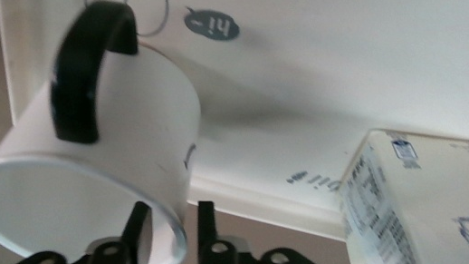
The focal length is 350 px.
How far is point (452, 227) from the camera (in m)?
0.156
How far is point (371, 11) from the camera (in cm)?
15.8
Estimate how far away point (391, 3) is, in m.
0.155
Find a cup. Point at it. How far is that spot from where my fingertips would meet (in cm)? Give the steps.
Where the fingertips would meet: at (174, 222), depth: about 16.4 cm
Cup: at (60, 185), depth: about 19.1 cm
Ahead = object depth - fingertip depth = 19.1 - 16.4 = 2.7 cm
Right of the fingertips: about -6.4 cm
Down from the fingertips: about -1.0 cm
Total distance = sqrt(ahead^2 + right^2 + down^2) = sqrt(2.7^2 + (-6.4)^2 + (-1.0)^2) = 7.0 cm
